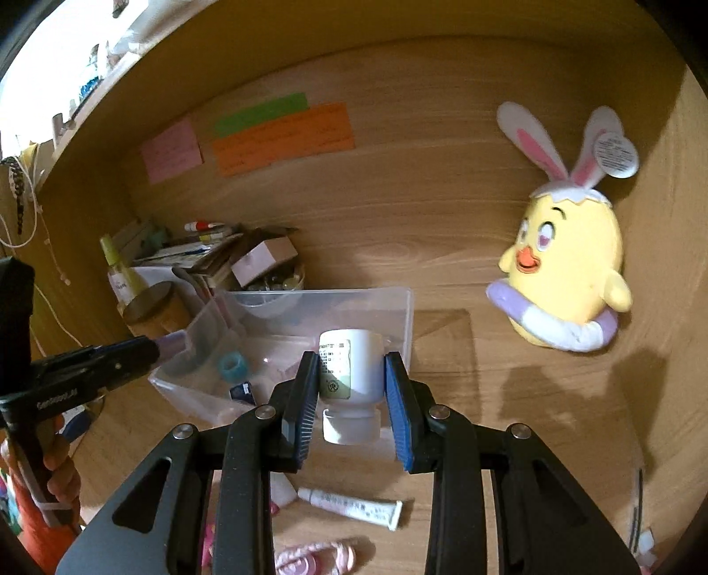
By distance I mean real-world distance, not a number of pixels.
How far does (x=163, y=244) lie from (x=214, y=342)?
0.730ft

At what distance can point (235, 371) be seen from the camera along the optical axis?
0.982 ft

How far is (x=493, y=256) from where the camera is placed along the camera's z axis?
343 mm

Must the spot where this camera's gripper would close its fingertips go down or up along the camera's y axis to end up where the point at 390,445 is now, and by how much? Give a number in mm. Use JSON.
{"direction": "down", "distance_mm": 77}

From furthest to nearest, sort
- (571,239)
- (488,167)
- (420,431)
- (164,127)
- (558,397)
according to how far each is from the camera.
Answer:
(164,127)
(488,167)
(558,397)
(571,239)
(420,431)

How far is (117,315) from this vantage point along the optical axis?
38.7cm

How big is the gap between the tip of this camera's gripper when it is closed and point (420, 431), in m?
0.064

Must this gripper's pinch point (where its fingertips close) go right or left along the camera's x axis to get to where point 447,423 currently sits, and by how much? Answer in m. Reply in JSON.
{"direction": "right", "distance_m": 0.027}

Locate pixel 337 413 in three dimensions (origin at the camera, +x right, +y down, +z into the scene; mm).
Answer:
(-4, 49, 105)

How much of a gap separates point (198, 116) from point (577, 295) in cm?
52.3

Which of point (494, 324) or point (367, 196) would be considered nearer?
point (494, 324)

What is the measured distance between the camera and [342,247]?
38.8 cm

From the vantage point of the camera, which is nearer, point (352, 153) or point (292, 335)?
point (352, 153)

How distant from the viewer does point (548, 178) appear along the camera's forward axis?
0.253 m

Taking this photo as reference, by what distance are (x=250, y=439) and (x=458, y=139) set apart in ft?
1.114

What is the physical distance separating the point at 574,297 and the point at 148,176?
2.120 ft

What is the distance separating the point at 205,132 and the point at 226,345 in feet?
1.044

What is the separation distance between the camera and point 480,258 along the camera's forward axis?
0.349 meters

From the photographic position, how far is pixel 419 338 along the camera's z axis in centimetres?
31.8

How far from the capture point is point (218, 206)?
38.8 cm

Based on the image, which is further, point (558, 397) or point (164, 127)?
point (164, 127)

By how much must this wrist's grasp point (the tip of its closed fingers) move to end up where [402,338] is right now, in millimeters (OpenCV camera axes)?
(61, 14, 184)

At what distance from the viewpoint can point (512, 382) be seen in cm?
23.6

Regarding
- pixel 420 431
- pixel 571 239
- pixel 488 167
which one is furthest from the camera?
pixel 488 167

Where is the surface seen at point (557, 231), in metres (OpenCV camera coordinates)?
(0.190, -0.057, 0.191)

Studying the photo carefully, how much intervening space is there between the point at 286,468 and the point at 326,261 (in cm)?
35.9

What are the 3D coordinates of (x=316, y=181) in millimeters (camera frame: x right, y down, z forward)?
(-42, -150, 338)
